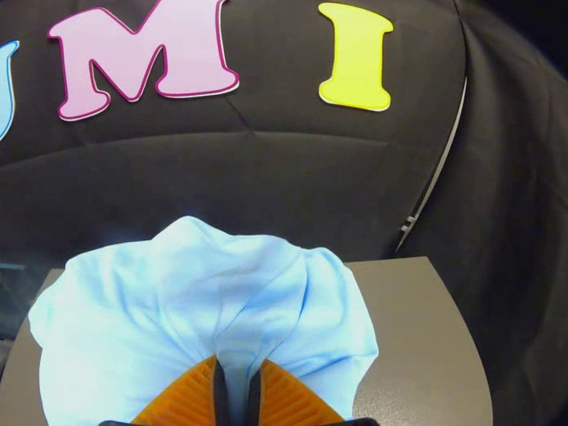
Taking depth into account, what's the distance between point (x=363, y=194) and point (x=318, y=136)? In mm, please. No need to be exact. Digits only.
200

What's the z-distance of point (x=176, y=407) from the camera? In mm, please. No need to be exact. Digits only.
73

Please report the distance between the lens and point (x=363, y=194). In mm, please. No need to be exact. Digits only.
624

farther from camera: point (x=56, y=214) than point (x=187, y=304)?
Yes

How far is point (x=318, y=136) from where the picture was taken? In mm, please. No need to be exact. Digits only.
518

